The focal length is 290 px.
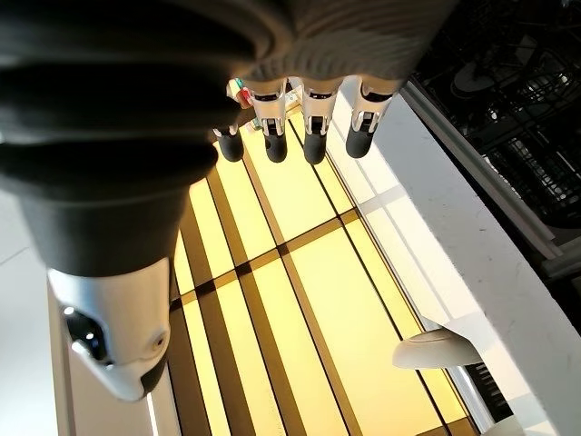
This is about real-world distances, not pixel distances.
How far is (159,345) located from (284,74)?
85 millimetres

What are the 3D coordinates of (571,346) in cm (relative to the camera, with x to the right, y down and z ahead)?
(14.1, 5.6, 13.4)

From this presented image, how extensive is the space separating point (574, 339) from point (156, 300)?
0.610 ft

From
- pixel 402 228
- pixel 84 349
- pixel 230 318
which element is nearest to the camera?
pixel 84 349

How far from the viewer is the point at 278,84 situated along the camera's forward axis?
110 mm

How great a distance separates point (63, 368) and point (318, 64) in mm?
801

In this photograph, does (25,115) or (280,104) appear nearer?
(25,115)

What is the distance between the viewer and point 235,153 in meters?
0.171

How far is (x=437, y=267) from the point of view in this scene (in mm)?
193

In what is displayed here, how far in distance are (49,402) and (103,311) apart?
0.846m

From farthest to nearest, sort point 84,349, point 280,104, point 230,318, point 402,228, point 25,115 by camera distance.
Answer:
point 230,318 > point 402,228 > point 280,104 > point 84,349 > point 25,115

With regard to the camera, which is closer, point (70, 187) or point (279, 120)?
point (70, 187)

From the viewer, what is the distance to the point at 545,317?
0.451 ft

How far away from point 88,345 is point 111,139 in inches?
1.92

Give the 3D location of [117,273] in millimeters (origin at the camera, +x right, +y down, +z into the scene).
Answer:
(-34, 9, 61)

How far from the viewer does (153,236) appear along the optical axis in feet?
0.198

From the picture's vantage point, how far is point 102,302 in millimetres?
63

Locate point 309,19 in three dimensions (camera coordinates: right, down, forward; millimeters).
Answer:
(7, -46, 62)

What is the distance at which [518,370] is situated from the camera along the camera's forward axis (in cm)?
13.8

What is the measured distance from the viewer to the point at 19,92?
0.042m

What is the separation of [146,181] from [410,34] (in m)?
0.073

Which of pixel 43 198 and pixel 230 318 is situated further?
pixel 230 318

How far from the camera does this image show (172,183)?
2.18 inches
